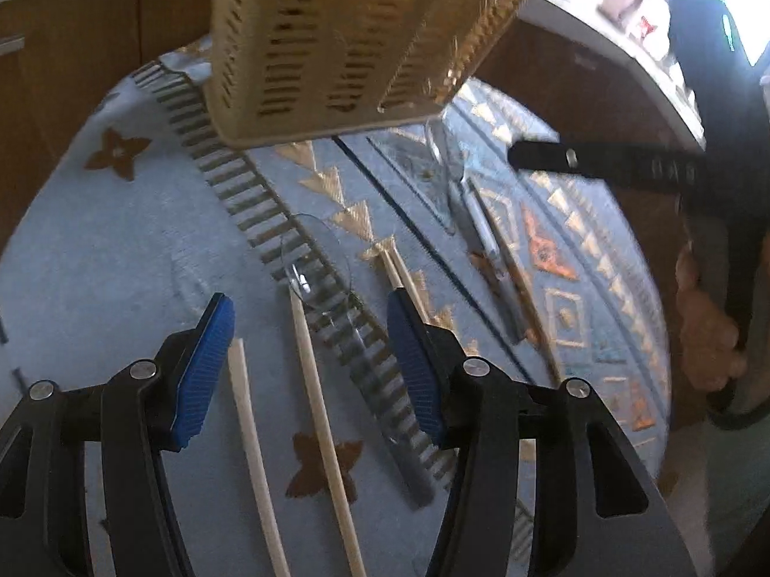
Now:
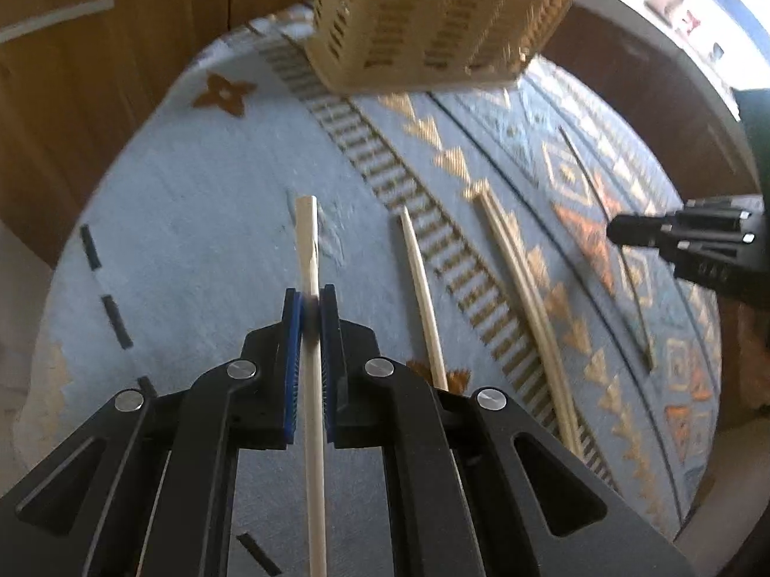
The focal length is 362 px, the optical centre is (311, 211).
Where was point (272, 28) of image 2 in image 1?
[179, 65]
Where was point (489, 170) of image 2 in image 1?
[397, 222]
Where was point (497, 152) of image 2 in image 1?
[410, 200]
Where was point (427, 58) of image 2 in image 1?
[331, 102]
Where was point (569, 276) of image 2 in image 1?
[485, 332]
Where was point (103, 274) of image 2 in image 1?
[11, 347]
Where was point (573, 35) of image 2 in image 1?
[515, 50]
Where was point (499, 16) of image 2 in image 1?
[415, 51]
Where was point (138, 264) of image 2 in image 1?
[39, 339]
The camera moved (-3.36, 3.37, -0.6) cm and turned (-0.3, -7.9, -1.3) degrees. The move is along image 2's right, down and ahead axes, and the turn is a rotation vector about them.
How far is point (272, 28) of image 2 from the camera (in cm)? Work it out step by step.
Same point in image 1: (179, 65)
Lens distortion: too large to triangulate
Estimated depth ≈ 28.2 cm
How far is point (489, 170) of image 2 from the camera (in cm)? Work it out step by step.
Same point in image 1: (397, 222)
Lens distortion: too large to triangulate
Estimated depth ≈ 21.1 cm
